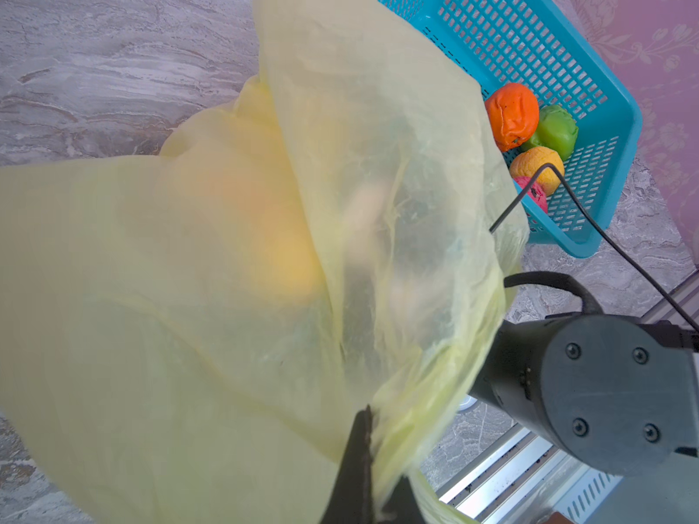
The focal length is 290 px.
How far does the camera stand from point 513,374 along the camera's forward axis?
14.1cm

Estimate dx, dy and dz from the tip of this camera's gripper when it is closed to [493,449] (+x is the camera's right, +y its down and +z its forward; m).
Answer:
(0.159, 0.153, 0.236)

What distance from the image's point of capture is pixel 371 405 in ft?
0.296

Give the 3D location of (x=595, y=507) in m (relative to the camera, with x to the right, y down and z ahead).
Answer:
(0.307, 0.285, 0.346)

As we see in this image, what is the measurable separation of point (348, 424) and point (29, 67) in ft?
1.305

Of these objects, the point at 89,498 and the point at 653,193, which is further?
the point at 653,193

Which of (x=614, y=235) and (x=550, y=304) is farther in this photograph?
(x=614, y=235)

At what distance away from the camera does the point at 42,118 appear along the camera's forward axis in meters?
0.278

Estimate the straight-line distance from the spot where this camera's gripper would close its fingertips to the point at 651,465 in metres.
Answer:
0.115

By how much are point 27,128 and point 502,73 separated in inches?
21.40

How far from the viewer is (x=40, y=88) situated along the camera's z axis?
0.282 m

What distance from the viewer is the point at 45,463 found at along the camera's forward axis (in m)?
0.230

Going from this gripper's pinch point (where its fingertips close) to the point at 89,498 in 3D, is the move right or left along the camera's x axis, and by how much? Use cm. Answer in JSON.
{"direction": "left", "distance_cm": 18.9}

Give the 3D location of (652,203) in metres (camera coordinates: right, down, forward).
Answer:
(0.564, -0.102, 0.499)

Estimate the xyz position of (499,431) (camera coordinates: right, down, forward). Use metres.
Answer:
(0.177, 0.186, 0.336)

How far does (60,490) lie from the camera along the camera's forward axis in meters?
0.231

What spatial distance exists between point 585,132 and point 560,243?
0.784 feet

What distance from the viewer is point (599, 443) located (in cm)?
11.1

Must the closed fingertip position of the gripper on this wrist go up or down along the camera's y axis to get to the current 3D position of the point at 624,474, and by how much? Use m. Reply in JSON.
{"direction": "down", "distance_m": 0.029}

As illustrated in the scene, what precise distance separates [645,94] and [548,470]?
2.211 feet

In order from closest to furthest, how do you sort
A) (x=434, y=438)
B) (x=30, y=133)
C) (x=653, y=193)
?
(x=434, y=438), (x=30, y=133), (x=653, y=193)

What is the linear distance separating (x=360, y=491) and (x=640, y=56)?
2.754ft

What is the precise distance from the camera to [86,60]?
0.297 m

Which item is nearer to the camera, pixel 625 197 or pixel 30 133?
pixel 30 133

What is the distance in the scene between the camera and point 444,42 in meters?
0.422

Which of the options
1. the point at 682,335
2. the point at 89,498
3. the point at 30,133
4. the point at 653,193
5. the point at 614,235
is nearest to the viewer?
the point at 682,335

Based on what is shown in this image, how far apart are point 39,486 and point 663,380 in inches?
15.35
